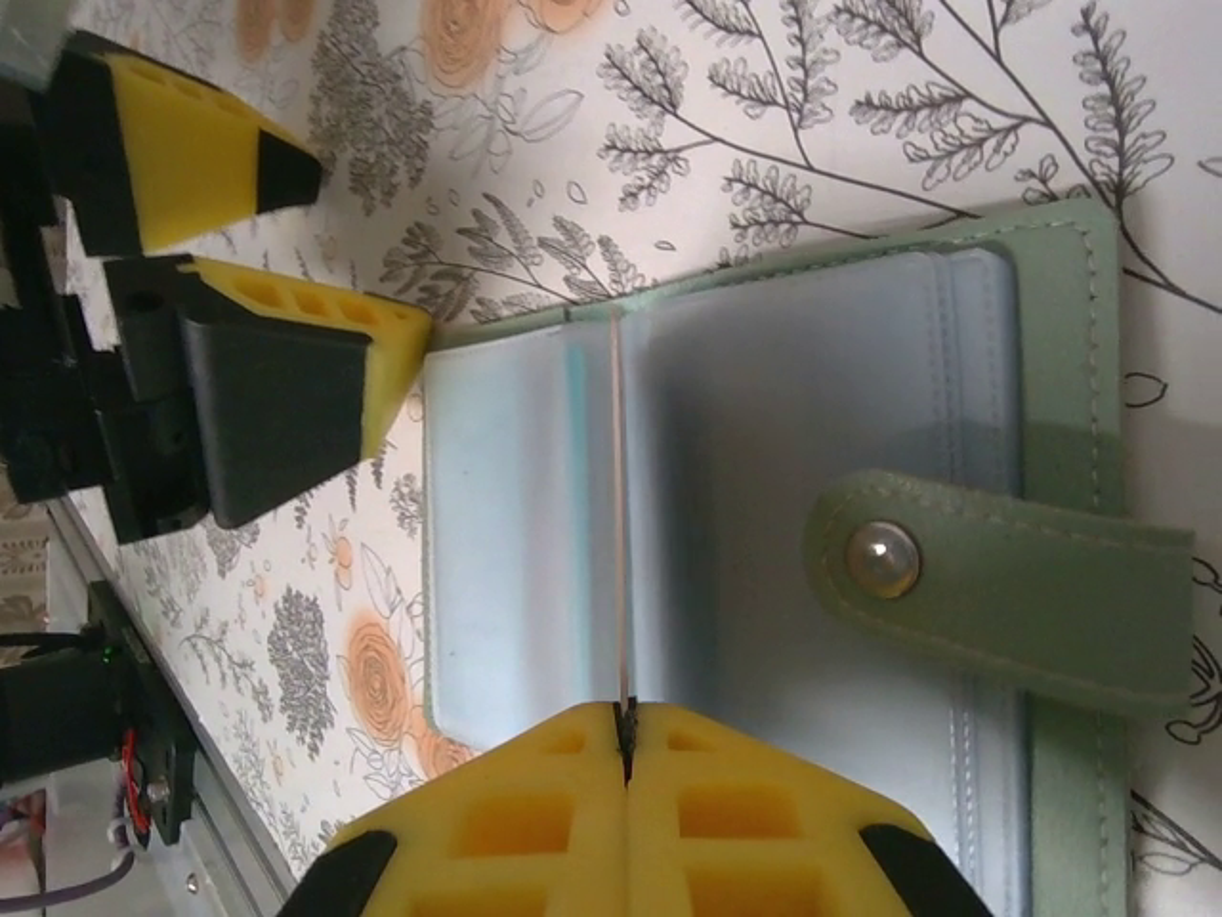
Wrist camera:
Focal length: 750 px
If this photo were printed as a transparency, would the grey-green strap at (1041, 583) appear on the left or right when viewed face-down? left
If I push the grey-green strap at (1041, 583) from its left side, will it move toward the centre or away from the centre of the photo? away from the centre
